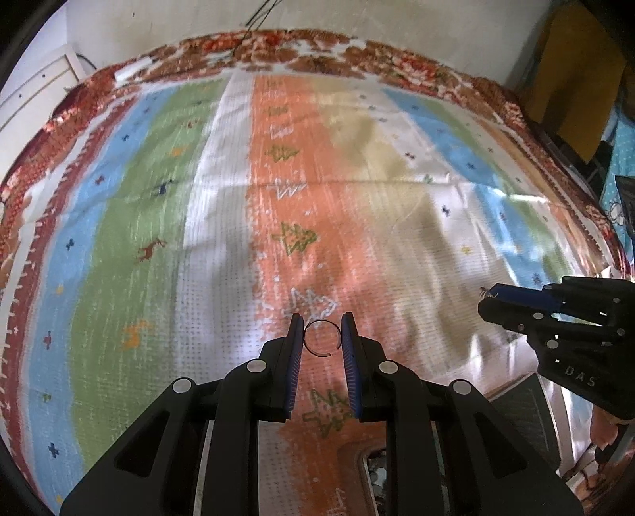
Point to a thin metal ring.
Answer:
[322,336]

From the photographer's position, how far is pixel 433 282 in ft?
0.73

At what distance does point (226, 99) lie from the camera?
35.9 cm

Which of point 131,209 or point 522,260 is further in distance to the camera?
point 522,260

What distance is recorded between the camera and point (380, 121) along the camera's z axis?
1.257 feet

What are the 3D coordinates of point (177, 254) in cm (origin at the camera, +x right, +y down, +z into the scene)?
(-12.9, -0.7, 19.1)

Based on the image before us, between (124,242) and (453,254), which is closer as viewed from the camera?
(124,242)

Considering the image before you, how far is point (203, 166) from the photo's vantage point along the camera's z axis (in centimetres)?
25.5

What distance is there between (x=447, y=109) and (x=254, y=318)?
75.1 cm

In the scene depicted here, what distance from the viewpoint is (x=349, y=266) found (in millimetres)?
217

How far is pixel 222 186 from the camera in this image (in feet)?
0.80

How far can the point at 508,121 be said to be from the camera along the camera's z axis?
2.254ft

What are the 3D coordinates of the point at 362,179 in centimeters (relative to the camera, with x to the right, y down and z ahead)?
(5.0, -10.0, 28.2)

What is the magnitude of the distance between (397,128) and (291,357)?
0.43 metres

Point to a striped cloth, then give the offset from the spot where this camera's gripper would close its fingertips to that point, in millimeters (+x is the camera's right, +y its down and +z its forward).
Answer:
(159, 199), offset (-178, -104, 88)

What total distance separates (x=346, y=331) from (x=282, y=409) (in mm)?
53

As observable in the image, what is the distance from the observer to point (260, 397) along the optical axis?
6.7cm

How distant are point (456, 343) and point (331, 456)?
0.14 m

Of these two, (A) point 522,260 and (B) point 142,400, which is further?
(A) point 522,260

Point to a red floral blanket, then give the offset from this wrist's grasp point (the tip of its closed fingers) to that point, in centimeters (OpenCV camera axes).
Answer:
(318, 52), offset (-1.2, -71.5, 44.2)
